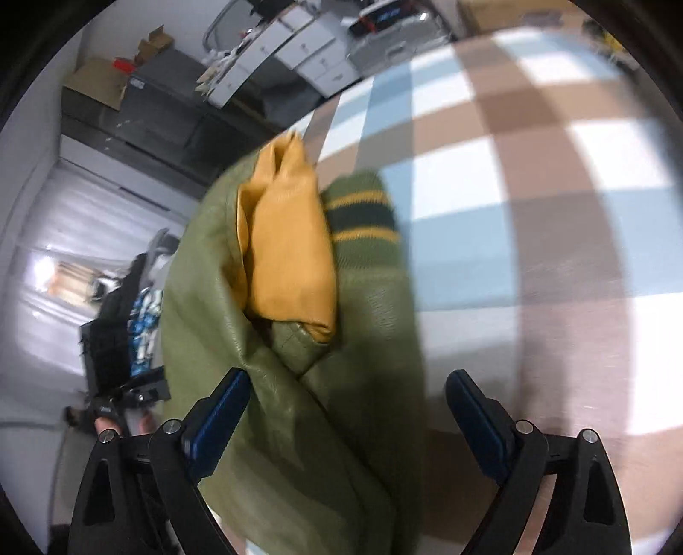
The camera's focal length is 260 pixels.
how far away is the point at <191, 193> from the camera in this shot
Close to 80.8 in.
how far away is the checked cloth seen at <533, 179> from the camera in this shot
Close to 4.1 in.
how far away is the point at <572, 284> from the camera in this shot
Close to 3.2 in.
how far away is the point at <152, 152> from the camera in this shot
Close to 58.1 in.
